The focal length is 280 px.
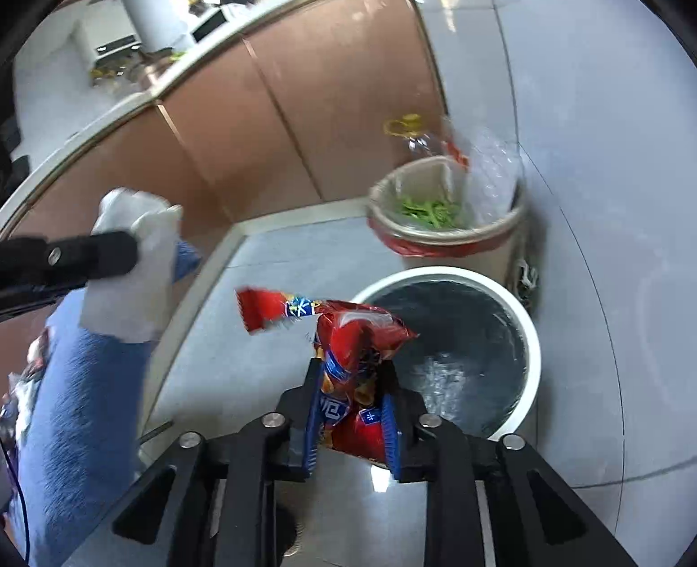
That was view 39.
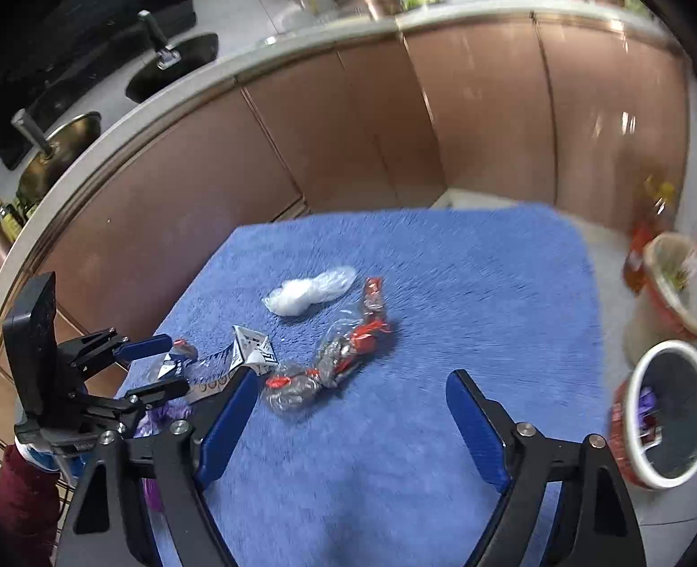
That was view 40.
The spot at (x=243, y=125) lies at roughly 19.0 inches from the camera.
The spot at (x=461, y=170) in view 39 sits 15.0 inches from the camera.
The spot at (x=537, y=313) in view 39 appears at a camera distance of 17.2 inches.
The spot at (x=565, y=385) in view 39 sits 10.7 inches from the camera.
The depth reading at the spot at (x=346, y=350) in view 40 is 8.2 inches.
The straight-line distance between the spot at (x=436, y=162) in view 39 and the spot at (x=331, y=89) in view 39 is 14.6 inches.
